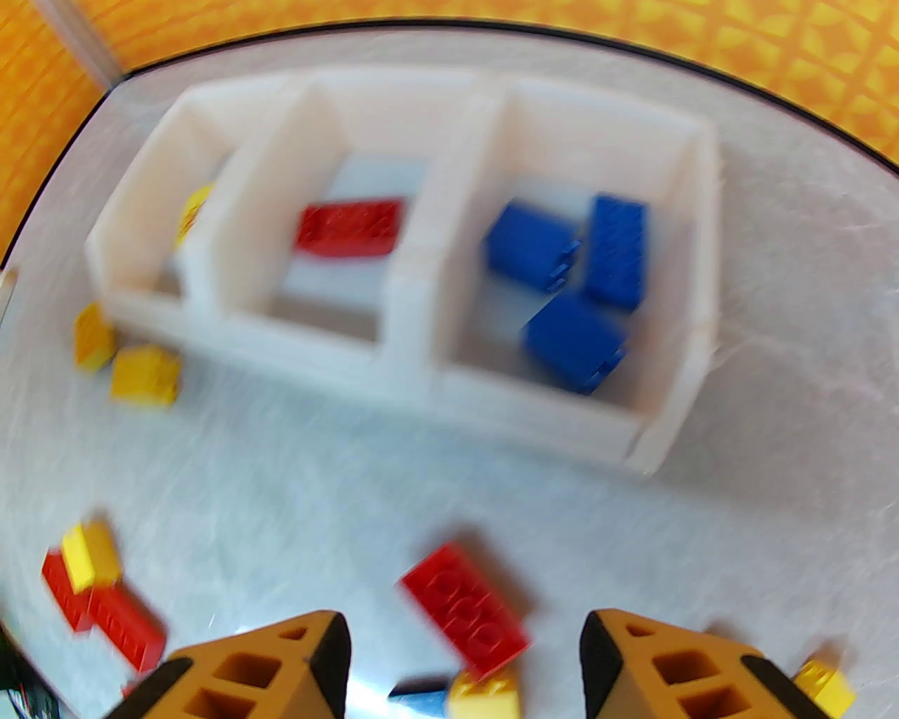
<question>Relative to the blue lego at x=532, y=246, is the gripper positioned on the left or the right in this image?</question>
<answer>left</answer>
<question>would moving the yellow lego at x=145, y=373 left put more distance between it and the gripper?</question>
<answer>yes</answer>
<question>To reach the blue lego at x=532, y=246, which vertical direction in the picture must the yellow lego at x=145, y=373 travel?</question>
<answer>up</answer>
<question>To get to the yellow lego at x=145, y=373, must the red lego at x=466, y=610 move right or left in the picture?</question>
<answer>left</answer>
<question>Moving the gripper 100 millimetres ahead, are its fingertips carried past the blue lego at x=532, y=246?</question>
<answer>no</answer>
